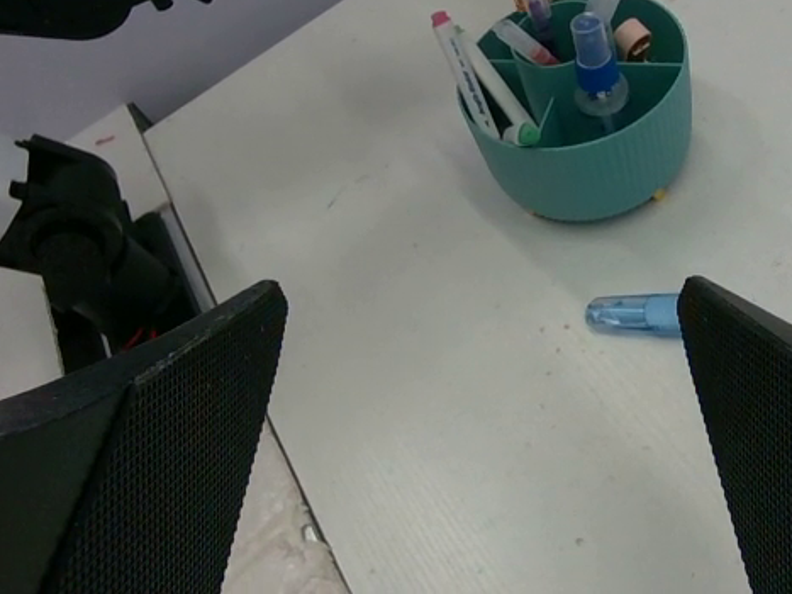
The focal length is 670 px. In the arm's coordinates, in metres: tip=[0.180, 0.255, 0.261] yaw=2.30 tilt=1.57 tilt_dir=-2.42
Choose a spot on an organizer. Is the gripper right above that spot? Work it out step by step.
Organizer: at (579, 117)
Going straight down, the gripper lands at: (632, 541)
Gap right in the image ≈ 0.009 m (as if seen from straight overhead; perspective puts the point's pixel left of the landing spot)
Gap up in the image ≈ 0.224 m
Image right, in the arm's axes = (cos(yaw), sin(yaw)) = (cos(2.30), sin(2.30)) = (-0.666, 0.746)
Image up, in the arm's axes = (-sin(yaw), cos(yaw)) = (-0.746, -0.666)
Move = gap right × image right + gap up × image up = 0.009 × (-0.666, 0.746) + 0.224 × (-0.746, -0.666) = (-0.173, -0.142) m
Target = tip + move = (0.180, 0.255) + (-0.173, -0.142) = (0.007, 0.113) m
Length of the move = √((-0.173)² + (-0.142)²) = 0.224 m
Lined up (within 0.02 m)? 0.224 ≥ 0.02, so no
